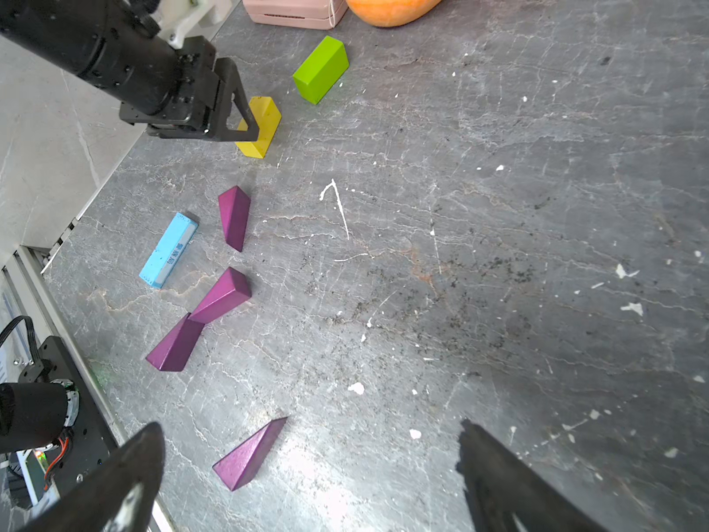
- the spot at pixel (80, 170) z-depth: 0.45 meters
- the spot at pixel (613, 94)–the spot at pixel (378, 50) distance: 0.23 meters
- the spot at pixel (378, 50) camera depth: 0.36 meters
- spatial distance the spot at pixel (588, 378) to the spot at pixel (524, 373): 0.04 meters
- depth to the spot at pixel (596, 366): 0.22 meters
